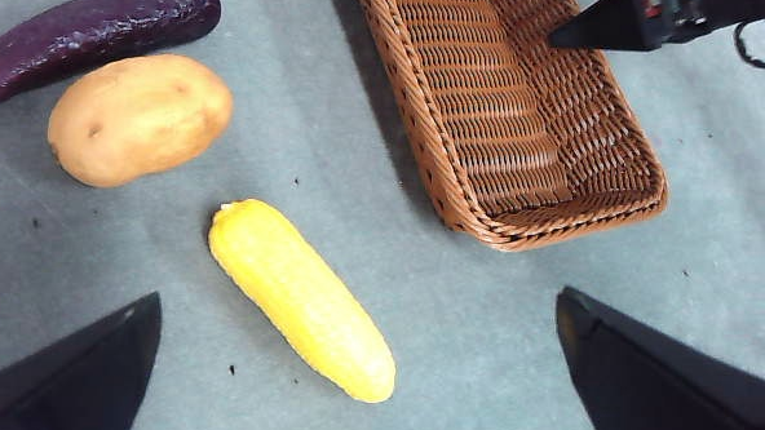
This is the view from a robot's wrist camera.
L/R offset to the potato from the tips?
My estimate is 11.0 cm left.
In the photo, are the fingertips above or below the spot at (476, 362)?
In the photo, the fingertips are above the spot at (476, 362).
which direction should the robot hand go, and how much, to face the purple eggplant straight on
Just 14.6 cm left and 3.9 cm up.
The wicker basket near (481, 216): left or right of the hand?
Right, that's it.
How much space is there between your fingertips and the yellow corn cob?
About 17.5 cm straight-line.
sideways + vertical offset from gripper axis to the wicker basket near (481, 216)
It's 7.1 cm right and 6.3 cm down in the gripper's frame.
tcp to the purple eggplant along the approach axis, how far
21.8 cm along the approach axis.
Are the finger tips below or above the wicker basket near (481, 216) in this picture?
In the picture, the finger tips are below the wicker basket near (481, 216).
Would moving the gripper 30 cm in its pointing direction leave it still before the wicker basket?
No
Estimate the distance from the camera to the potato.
About 29.1 cm from the camera.
